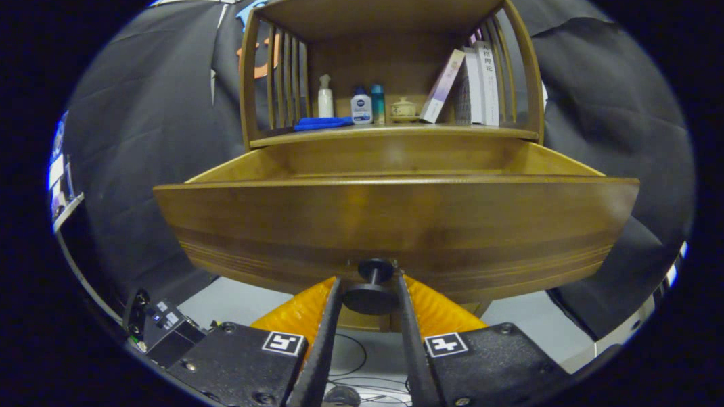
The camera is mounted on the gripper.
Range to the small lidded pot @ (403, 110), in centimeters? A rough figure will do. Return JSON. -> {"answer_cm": 53}
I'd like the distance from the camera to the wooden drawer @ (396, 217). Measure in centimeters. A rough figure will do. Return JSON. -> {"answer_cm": 14}
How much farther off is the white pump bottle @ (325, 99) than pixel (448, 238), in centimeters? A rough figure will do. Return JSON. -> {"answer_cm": 44}
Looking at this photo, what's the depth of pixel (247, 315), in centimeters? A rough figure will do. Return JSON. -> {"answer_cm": 61}
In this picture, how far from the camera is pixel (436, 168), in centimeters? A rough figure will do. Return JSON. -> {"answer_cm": 43}
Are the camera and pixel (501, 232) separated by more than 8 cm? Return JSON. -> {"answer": true}
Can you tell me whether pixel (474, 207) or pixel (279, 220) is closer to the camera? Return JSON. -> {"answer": "pixel (474, 207)"}
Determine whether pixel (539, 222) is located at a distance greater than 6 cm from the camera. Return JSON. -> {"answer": true}
